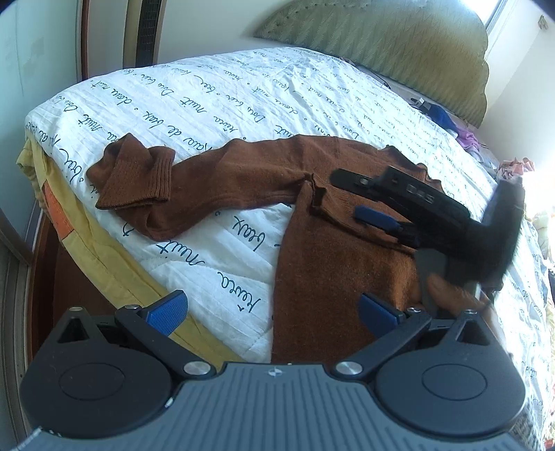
Query: Estimate the real-world distance between the surface at (x=245, y=311) and the surface at (x=210, y=190).
Result: 109 mm
Query: Is a half-hidden brown sweater visible? Write 1 for yes and 0 for no.
Result: 1
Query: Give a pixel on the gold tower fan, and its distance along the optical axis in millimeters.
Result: No gold tower fan in view, so I can't say.
Query: Camera distance of the surface at (x=263, y=287)?
Result: 222 mm
